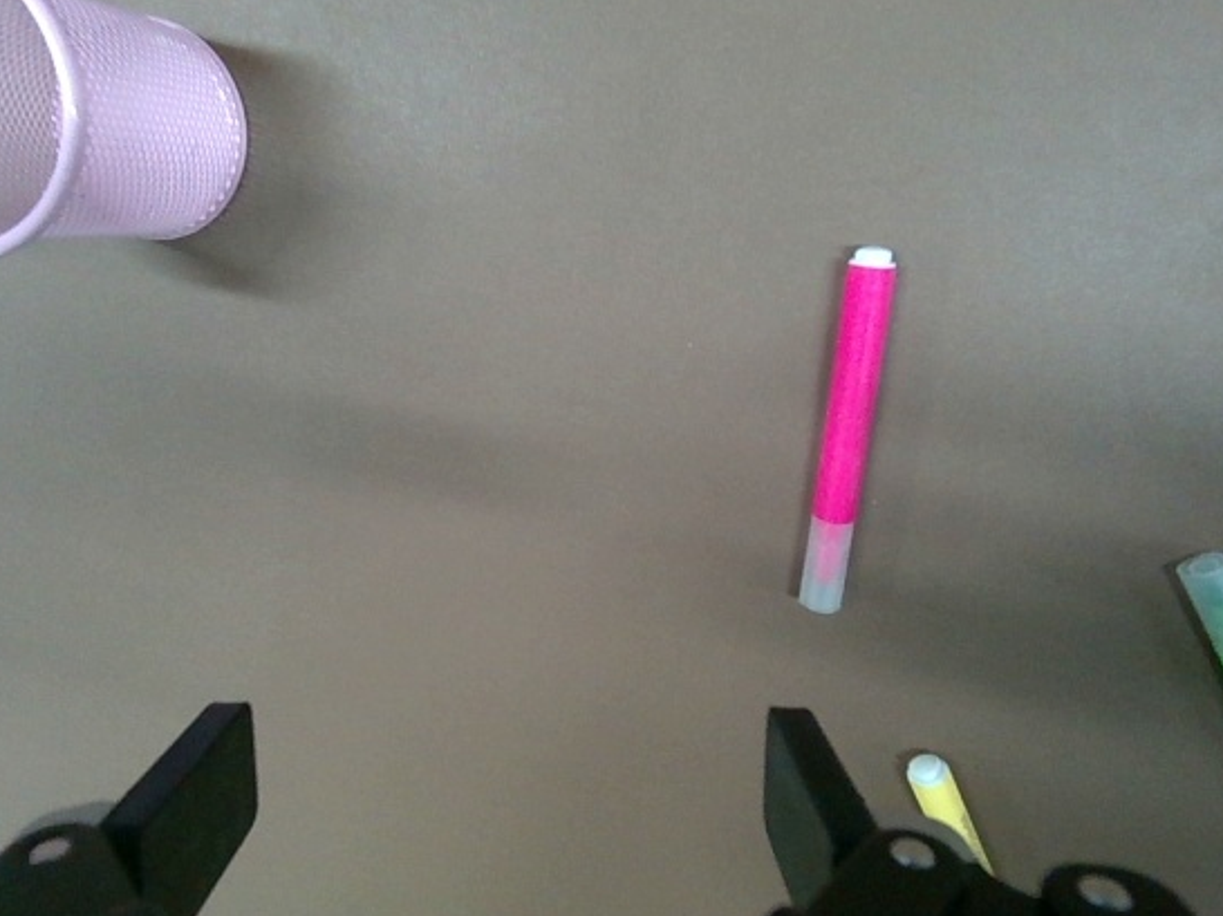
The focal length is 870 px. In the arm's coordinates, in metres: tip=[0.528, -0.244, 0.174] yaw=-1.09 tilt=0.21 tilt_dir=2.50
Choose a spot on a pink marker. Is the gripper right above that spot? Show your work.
Pink marker: at (867, 294)
Where the gripper would land: (623, 512)
Gap right in the image ≈ 0.085 m
Gap up in the image ≈ 0.083 m
Image right, in the arm's axes = (cos(yaw), sin(yaw)) = (cos(-1.09), sin(-1.09)) = (0.462, -0.887)
Image up, in the arm's axes = (-sin(yaw), cos(yaw)) = (0.887, 0.462)
Move = gap right × image right + gap up × image up = 0.085 × (0.462, -0.887) + 0.083 × (0.887, 0.462) = (0.113, -0.037) m
Goal = tip + move = (0.528, -0.244) + (0.113, -0.037) = (0.641, -0.281) m
Distance to move = √(0.113² + (-0.037)²) = 0.119 m
Lined up (within 0.02 m)? 0.119 ≥ 0.02, so no
